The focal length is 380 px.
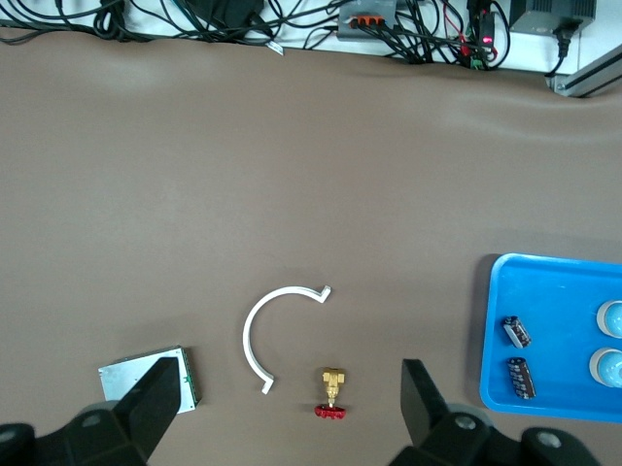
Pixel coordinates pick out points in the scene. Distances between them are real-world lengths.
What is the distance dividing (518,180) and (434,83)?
0.22 metres

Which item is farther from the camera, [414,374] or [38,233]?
[38,233]

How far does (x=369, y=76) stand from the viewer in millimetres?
648

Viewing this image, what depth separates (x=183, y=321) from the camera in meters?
0.62

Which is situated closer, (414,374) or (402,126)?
(414,374)

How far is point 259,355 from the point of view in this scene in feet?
2.05

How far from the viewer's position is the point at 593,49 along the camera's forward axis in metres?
0.67

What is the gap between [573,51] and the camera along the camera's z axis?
66.9 centimetres

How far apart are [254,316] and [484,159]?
1.557 feet

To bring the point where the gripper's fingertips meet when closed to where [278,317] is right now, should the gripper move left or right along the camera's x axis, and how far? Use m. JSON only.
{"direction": "left", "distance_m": 0.049}

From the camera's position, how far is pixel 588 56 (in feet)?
2.20

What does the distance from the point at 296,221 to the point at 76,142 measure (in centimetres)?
38.8

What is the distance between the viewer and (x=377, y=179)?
0.64 m

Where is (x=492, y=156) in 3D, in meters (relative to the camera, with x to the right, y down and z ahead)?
(0.311, -0.140, 0.654)

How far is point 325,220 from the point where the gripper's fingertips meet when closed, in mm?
482

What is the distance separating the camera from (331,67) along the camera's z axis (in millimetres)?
645

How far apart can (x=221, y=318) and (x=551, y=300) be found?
56.9 centimetres

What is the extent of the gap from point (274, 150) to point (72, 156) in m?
0.33

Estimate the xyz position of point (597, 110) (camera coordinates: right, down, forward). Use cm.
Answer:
(50.5, -22.7, 66.6)

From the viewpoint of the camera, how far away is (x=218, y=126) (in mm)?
631

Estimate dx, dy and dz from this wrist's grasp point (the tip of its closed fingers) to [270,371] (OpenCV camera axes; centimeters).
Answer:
(-6.2, 16.1, 46.1)

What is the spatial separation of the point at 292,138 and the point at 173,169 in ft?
0.67

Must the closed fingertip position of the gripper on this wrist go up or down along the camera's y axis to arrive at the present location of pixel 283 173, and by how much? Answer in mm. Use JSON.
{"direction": "up", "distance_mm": 170}

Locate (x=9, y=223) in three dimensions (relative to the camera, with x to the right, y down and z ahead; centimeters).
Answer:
(-49.7, -2.2, 60.9)
